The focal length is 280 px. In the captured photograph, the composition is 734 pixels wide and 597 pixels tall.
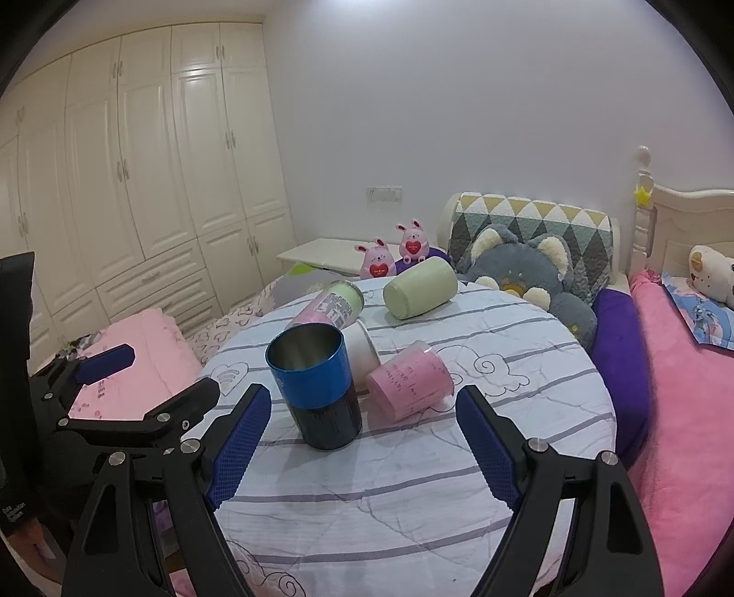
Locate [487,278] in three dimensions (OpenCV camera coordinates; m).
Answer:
(0.416, -0.119, 0.866)

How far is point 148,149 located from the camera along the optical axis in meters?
1.155

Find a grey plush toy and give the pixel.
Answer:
[528, 276]

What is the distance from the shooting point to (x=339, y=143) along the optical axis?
1.462m

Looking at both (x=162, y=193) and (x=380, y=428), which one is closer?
(x=380, y=428)

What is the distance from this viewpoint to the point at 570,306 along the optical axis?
0.668m

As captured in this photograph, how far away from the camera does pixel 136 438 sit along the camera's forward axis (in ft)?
0.272

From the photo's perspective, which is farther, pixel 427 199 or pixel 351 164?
pixel 351 164

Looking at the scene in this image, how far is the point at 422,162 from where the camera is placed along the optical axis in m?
1.208

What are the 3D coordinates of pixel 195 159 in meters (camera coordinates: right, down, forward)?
(-1.091, -1.022, 1.417)

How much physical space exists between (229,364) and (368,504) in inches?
11.26

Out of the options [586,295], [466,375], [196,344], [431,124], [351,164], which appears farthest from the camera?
[351,164]

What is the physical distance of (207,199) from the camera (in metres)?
1.573

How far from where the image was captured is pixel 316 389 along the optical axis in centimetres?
20.7

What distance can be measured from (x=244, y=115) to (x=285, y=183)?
25.65 inches

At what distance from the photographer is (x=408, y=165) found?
1263 millimetres

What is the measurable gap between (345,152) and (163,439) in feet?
5.619

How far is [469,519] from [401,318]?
30.5 cm

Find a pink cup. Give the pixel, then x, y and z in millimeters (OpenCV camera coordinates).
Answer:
(408, 384), at (43, 63, 250)
